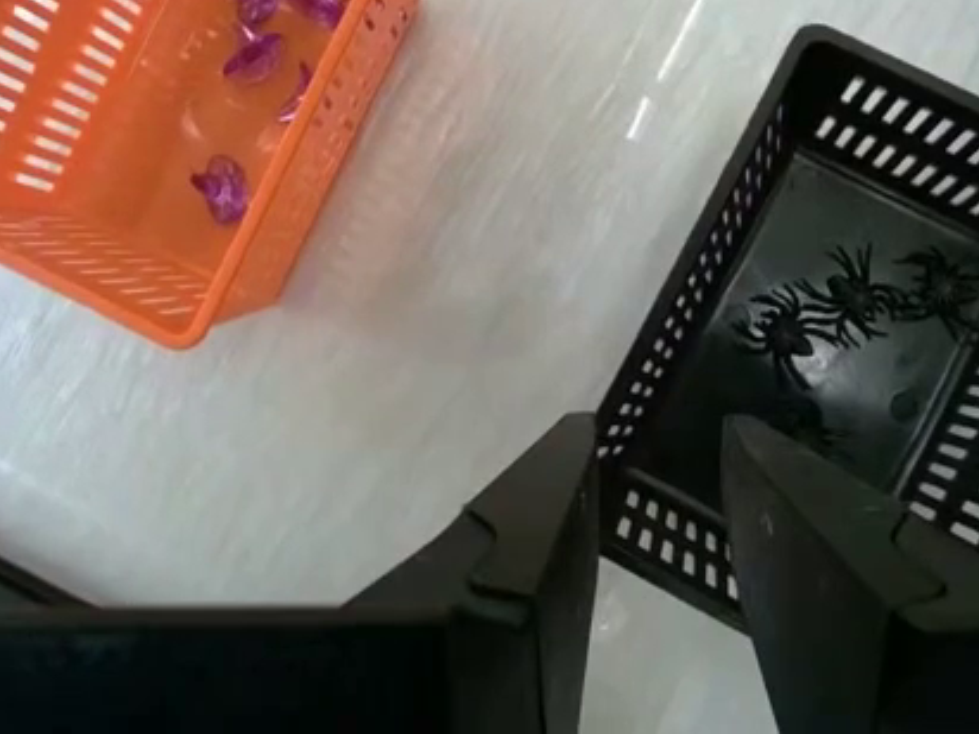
Question: Would the black basket @ 885,331 be on the left or right hand side of a person looking over the camera's shoulder?
Answer: right

Question: Assuming x increases rightward, does the black basket @ 885,331 have a smaller x-coordinate than the image's centre pixel?
Answer: no

